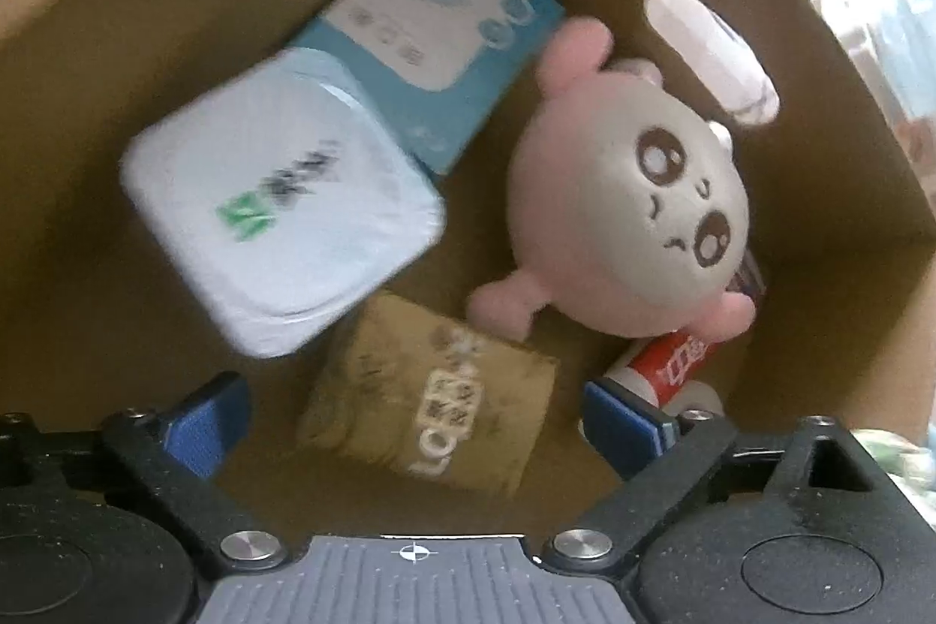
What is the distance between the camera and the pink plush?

The camera sees the pink plush at a depth of 6.2 inches.

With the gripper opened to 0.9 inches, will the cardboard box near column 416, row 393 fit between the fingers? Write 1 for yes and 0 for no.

0

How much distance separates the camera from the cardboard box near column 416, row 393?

From the viewpoint of this photo, the cardboard box near column 416, row 393 is 6.4 inches away.

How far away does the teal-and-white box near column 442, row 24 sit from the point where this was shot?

The teal-and-white box near column 442, row 24 sits 7.7 inches from the camera.

